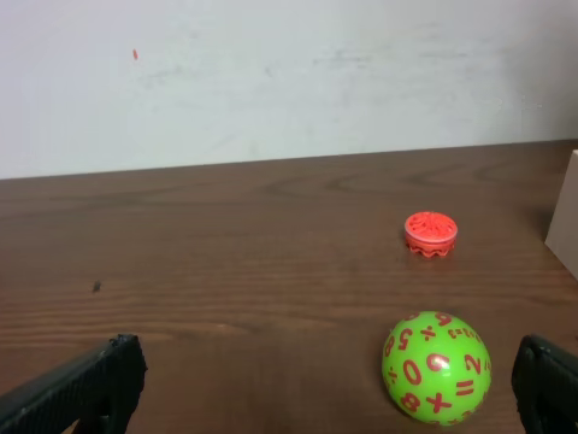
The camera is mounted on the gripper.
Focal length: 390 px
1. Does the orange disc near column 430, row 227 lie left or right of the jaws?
right
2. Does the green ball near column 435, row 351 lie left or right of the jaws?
right
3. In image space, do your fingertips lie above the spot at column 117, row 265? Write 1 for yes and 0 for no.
0
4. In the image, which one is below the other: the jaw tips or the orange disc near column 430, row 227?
the jaw tips
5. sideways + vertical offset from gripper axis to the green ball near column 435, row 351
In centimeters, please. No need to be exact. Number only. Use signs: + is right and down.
[6, 9]
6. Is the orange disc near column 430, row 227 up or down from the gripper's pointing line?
down
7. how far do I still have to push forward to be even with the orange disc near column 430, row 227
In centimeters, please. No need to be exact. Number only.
28
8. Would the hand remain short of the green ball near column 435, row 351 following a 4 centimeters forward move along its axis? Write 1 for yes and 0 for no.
1
